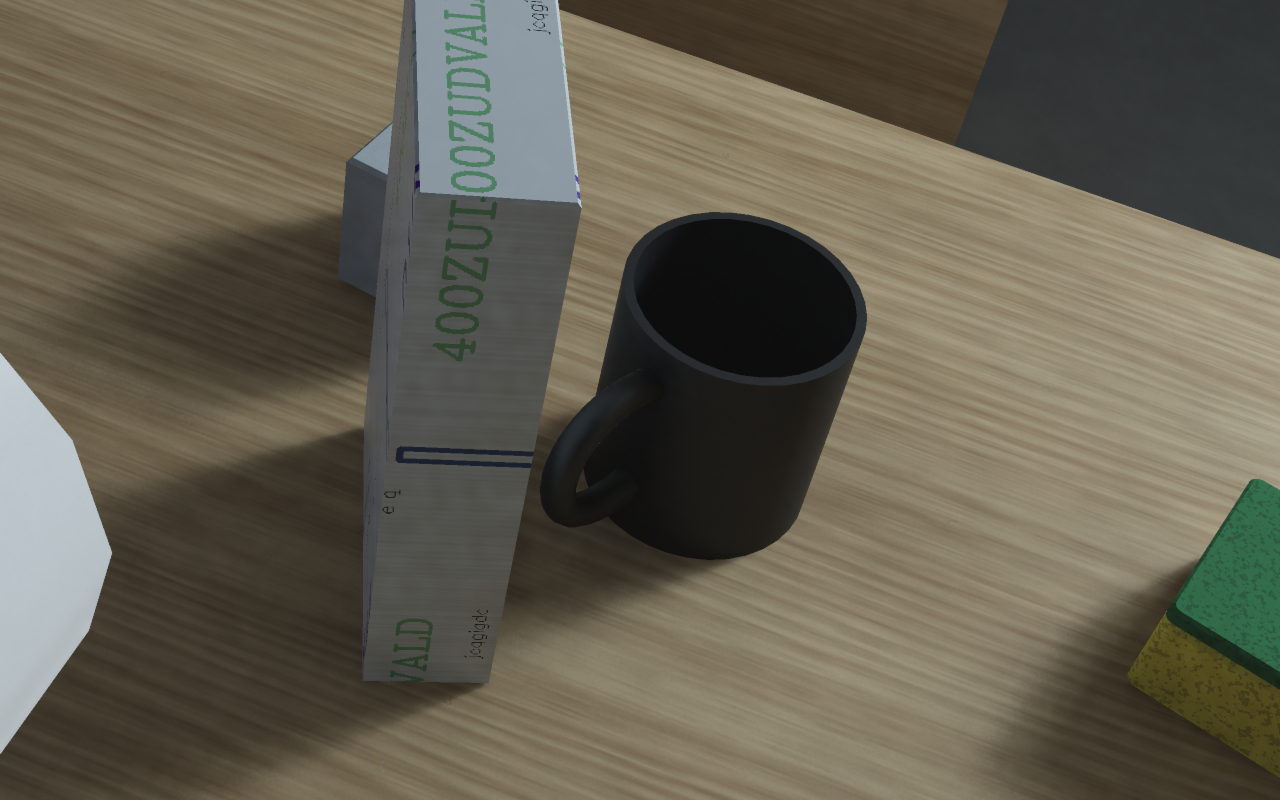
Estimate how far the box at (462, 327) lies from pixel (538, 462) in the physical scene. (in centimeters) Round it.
16
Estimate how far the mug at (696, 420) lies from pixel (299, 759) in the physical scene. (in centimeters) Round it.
14
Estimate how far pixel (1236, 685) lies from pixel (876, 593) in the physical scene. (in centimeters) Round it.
10
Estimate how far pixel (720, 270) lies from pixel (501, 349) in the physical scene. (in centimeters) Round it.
16
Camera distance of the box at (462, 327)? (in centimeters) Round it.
40
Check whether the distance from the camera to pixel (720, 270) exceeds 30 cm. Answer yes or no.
Yes.
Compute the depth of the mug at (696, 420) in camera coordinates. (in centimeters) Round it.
51
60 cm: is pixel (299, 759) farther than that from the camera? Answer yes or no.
No.
